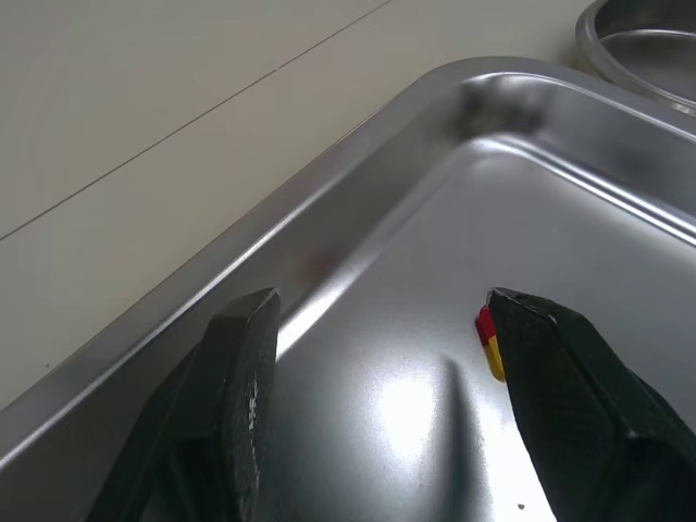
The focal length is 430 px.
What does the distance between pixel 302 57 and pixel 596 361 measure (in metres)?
0.20

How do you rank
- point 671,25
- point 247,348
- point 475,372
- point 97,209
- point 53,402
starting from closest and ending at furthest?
point 247,348 → point 53,402 → point 475,372 → point 97,209 → point 671,25

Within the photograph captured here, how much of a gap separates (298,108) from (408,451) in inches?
5.80

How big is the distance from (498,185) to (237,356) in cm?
13.3

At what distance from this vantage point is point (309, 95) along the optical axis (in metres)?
0.20

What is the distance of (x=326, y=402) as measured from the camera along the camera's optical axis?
12.0 centimetres

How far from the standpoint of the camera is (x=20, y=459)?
0.09 m

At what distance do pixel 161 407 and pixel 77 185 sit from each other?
0.14 metres

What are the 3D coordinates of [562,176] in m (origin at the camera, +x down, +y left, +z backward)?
(-0.033, -0.081, -0.165)

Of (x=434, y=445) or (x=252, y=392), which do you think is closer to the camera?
(x=252, y=392)

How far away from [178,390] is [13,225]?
0.14 meters

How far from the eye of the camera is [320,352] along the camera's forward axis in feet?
0.42

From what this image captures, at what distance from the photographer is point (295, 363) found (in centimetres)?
12.6

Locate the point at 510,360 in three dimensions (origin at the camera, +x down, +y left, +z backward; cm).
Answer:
(2.1, -3.4, -9.2)

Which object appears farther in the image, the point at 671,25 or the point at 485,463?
the point at 671,25

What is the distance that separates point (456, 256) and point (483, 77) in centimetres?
7.1

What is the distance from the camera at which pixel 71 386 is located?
0.322ft

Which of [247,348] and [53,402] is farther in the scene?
[53,402]

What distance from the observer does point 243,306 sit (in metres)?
0.09

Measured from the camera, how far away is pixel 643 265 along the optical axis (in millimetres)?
149

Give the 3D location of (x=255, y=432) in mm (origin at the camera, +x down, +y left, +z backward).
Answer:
(30, 17, -74)

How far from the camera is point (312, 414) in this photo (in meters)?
0.12

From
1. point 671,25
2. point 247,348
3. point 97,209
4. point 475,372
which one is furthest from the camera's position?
point 671,25
